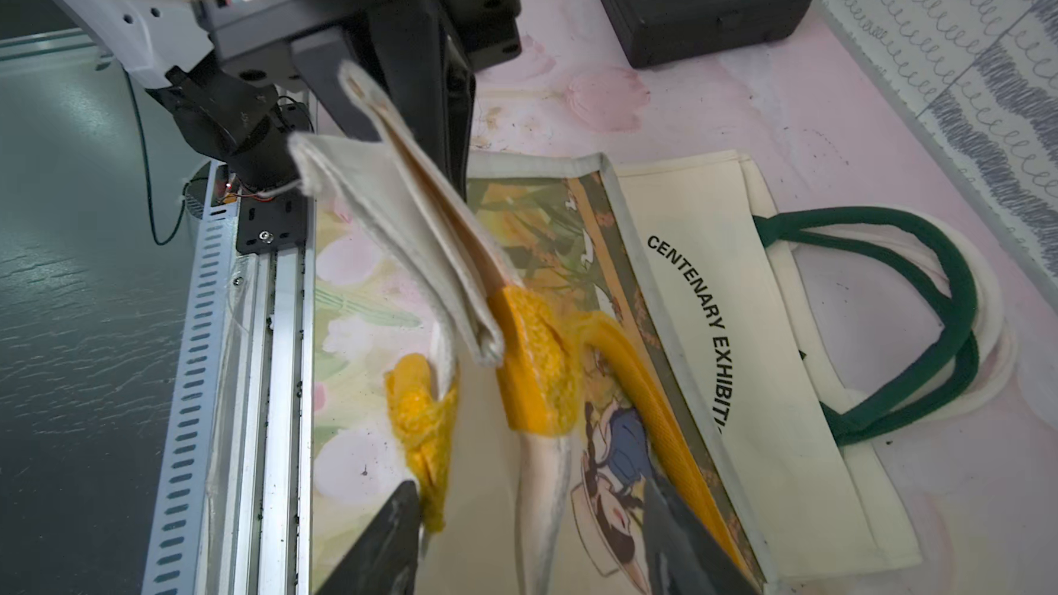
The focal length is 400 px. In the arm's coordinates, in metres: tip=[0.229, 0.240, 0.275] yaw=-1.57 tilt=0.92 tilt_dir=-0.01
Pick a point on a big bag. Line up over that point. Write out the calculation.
Big bag: at (764, 327)
Going straight down, the gripper lands at: (522, 490)
Offset right in the image ≈ 0.227 m
Offset up in the image ≈ 0.131 m
Image right, in the arm's axes = (cos(yaw), sin(yaw)) = (cos(-1.57), sin(-1.57)) = (0.001, -1.000)
Image up, in the arm's axes = (-sin(yaw), cos(yaw)) = (1.000, 0.001)
Move = offset right · image right + offset up · image up = 0.227 · (0.001, -1.000) + 0.131 · (1.000, 0.001) = (0.131, -0.227) m
New position = tip + move = (0.229, 0.240) + (0.131, -0.227) = (0.360, 0.013) m
Distance to move = √(0.131² + (-0.227)²) = 0.262 m
Lined up before moving (within 0.02 m)? 0.262 ≥ 0.02, so no
